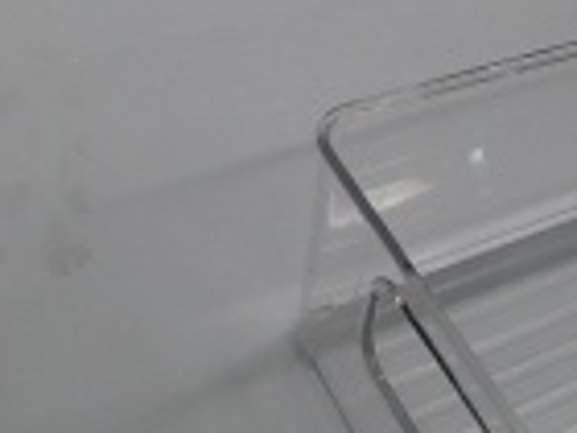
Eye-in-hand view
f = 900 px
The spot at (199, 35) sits 330 mm from the camera.
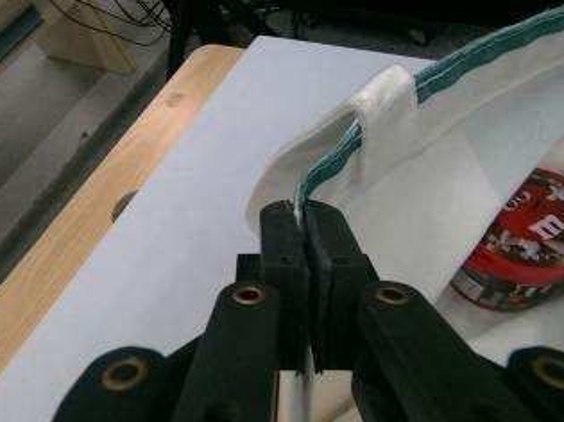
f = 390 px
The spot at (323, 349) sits 82 mm from the camera.
